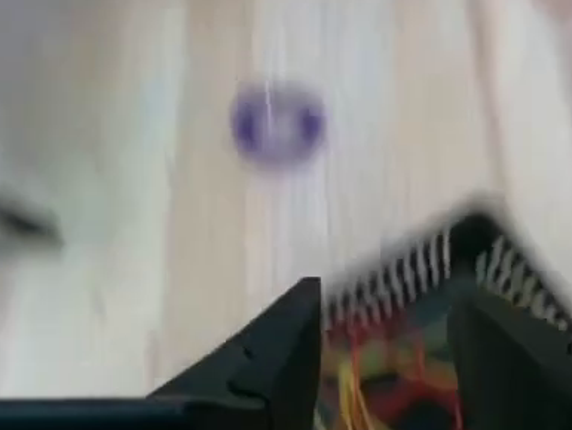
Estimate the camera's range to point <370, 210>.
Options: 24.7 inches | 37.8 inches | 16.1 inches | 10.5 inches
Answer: 10.5 inches
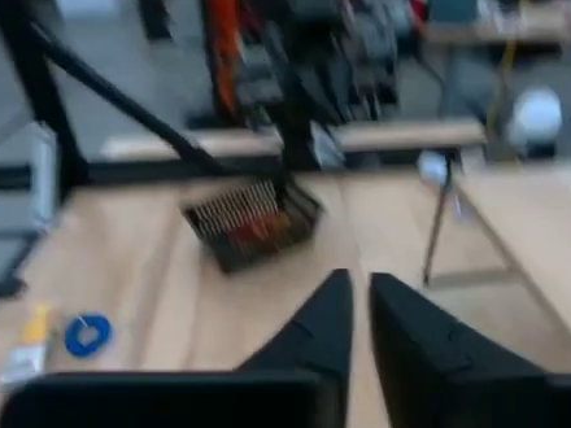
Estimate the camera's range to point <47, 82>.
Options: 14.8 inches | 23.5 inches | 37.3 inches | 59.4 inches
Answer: 23.5 inches
